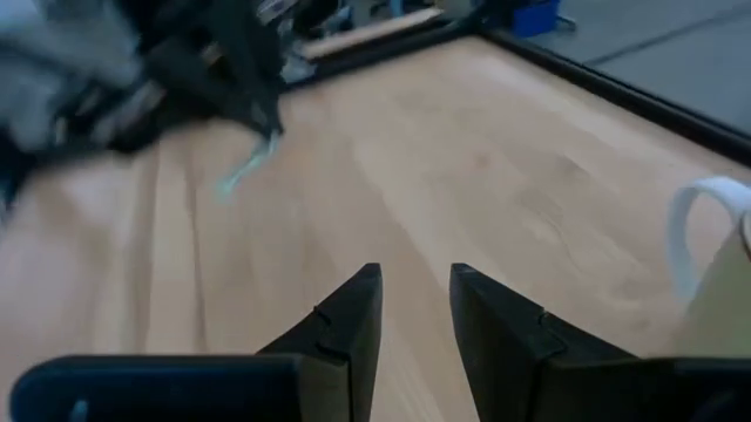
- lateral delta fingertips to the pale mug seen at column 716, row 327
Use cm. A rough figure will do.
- right: 15 cm
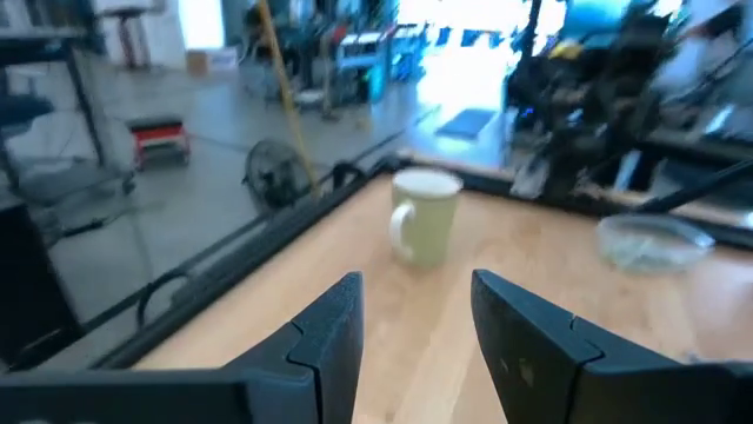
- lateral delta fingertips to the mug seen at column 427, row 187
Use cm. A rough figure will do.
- right: 5 cm
